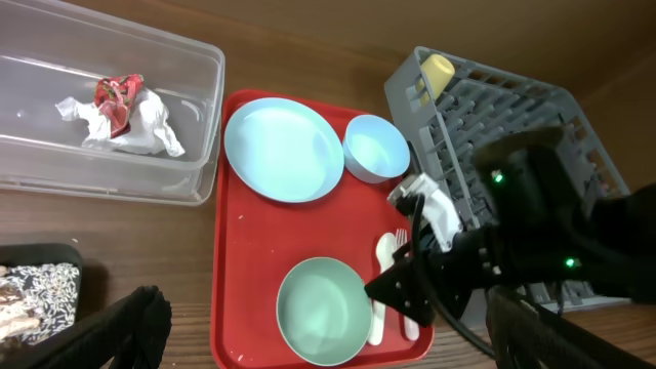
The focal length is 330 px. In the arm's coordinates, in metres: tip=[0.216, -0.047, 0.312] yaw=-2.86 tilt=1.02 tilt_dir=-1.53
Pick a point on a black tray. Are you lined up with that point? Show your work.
Black tray: pixel (42, 292)
Spot straight below the gripper: (216, 353)
Offset right in the picture ≈ -0.172 m
Offset up in the picture ≈ 0.048 m
Picture right, in the arm's axes = (cos(yaw), sin(yaw)) = (cos(-2.86), sin(-2.86)) = (-0.961, -0.278)
Picture up, in the arm's axes = (-sin(yaw), cos(yaw)) = (0.278, -0.961)
Move = offset right × picture right + offset up × picture up = -0.172 × (-0.961, -0.278) + 0.048 × (0.278, -0.961) = (0.179, 0.002) m
Target = tip + move = (0.216, -0.047) + (0.179, 0.002) = (0.395, -0.045) m
Distance to move = √(0.179² + 0.002²) = 0.179 m
Lined up (within 0.02 m)? 0.179 ≥ 0.02, so no
